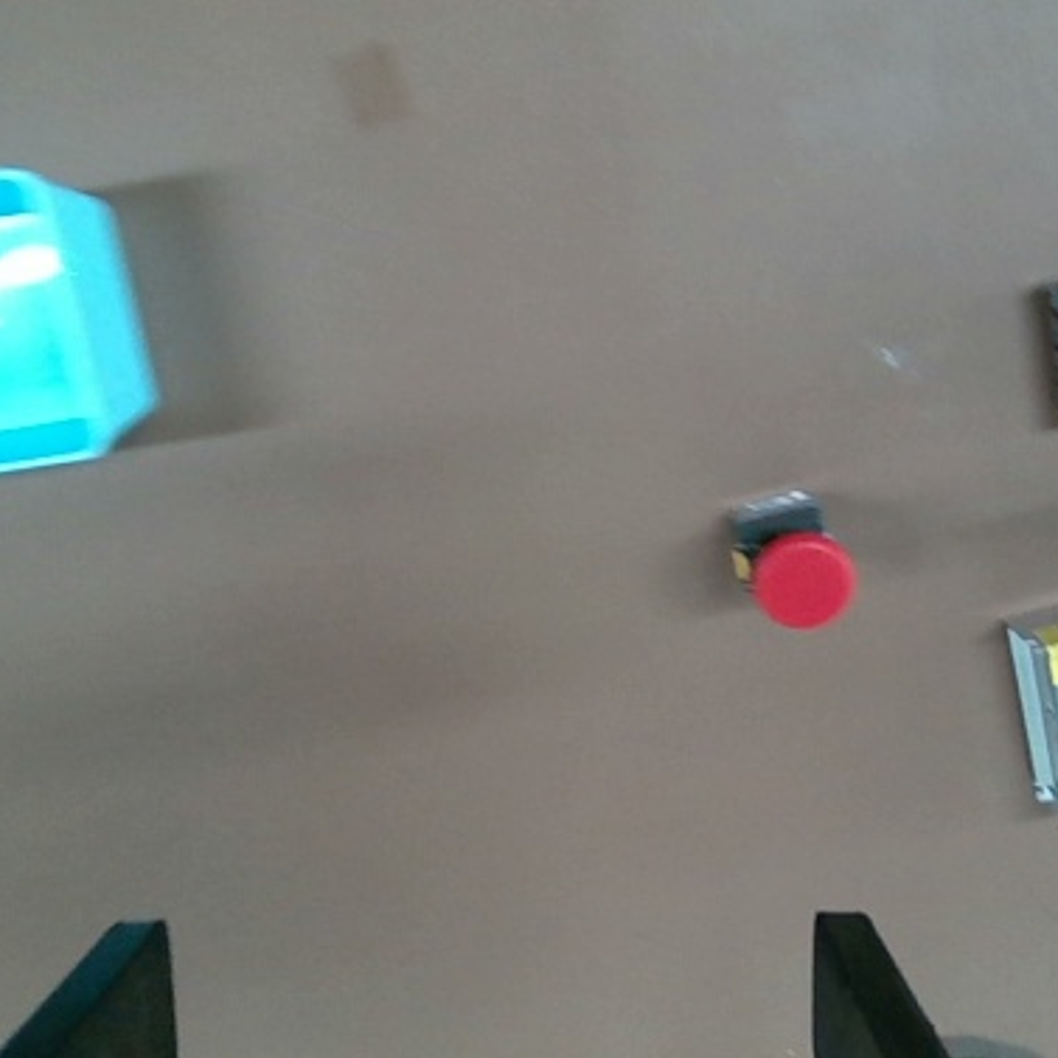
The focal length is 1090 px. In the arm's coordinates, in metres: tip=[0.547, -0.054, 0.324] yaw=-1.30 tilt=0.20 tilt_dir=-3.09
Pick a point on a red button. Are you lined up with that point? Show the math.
Red button: at (804, 582)
Going straight down, the gripper lands at: (575, 461)
Offset right in the picture ≈ 0.091 m
Offset up in the picture ≈ -0.034 m
Picture right, in the arm's axes = (cos(yaw), sin(yaw)) = (cos(-1.30), sin(-1.30)) = (0.267, -0.964)
Picture up, in the arm's axes = (-sin(yaw), cos(yaw)) = (0.964, 0.267)
Move = offset right × picture right + offset up × picture up = 0.091 × (0.267, -0.964) + (-0.034) × (0.964, 0.267) = (-0.008, -0.097) m
Target = tip + move = (0.547, -0.054) + (-0.008, -0.097) = (0.539, -0.151) m
Distance to move = √((-0.008)² + (-0.097)²) = 0.097 m
Lined up (within 0.02 m)? 0.097 ≥ 0.02, so no
